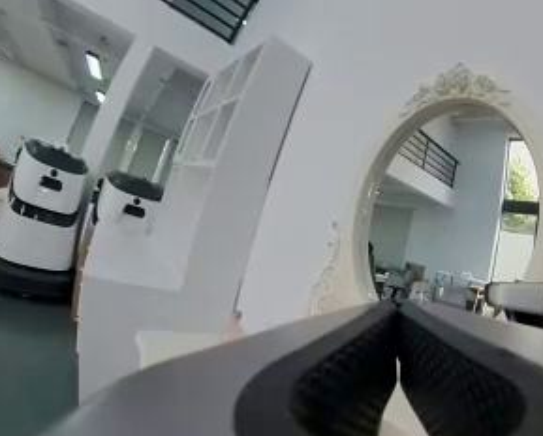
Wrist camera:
As for point column 241, row 177 and point column 521, row 10, the farther away is point column 241, row 177.
Measured in 3D, the distance from point column 271, row 10 to point column 224, row 74 is 1.31 meters.
Relative to the camera, point column 171, row 290 sits at a depth of 1.18 meters.
The distance between the camera and point column 271, row 10 comes out to 2.37 meters.
The distance between the lens and point column 250, row 175 is 1.26 meters.
The estimated depth of point column 224, row 74 from the camera is 1.67 meters.
The camera sees point column 513, row 15 at a depth of 0.44 meters.
